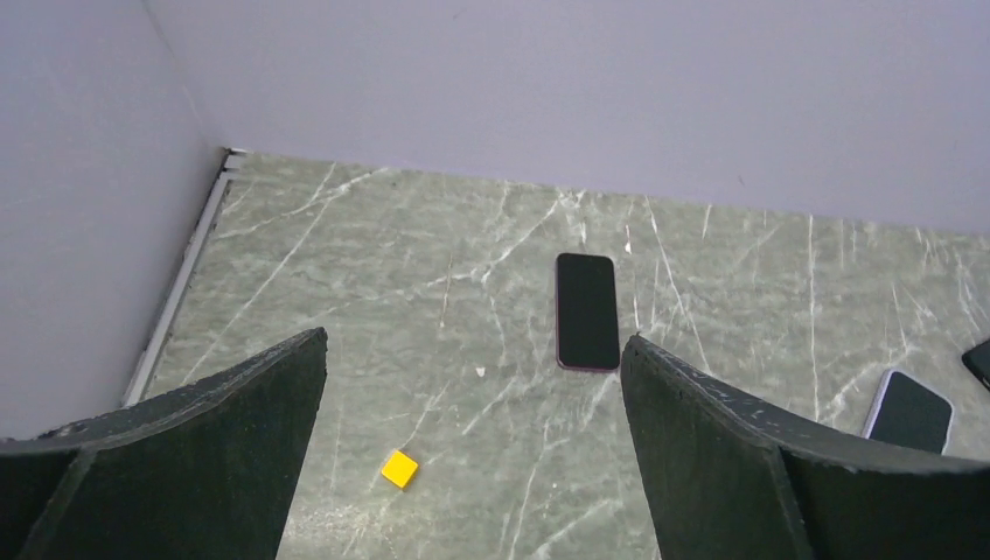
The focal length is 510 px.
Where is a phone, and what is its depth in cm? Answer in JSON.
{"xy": [586, 271], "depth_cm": 60.9}
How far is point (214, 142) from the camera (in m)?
0.647
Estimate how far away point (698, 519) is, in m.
0.093
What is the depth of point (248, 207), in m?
0.611
